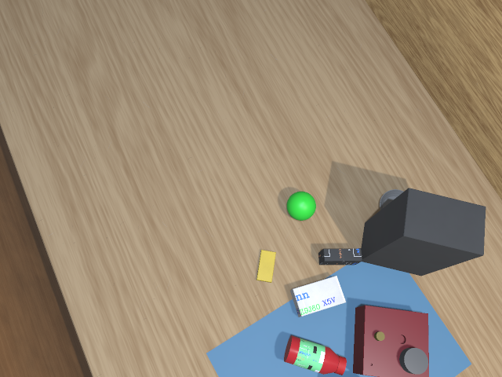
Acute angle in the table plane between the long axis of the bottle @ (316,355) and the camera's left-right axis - 17°
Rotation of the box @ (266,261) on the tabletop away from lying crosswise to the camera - 81°
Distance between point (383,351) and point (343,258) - 17.1 cm
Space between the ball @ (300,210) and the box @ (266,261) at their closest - 7.3 cm
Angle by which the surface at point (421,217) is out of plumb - 90°
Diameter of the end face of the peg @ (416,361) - 4.1 cm
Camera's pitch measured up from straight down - 20°
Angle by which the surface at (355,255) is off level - 0°
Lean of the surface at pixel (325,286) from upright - 90°
